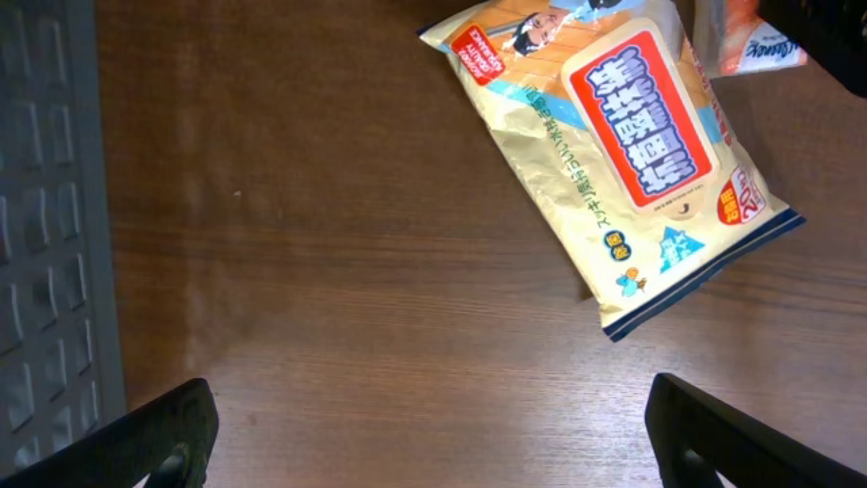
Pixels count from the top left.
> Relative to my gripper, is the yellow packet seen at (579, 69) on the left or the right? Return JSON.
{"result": "right"}
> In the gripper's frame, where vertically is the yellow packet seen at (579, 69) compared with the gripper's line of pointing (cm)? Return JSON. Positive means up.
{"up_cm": 5.4}
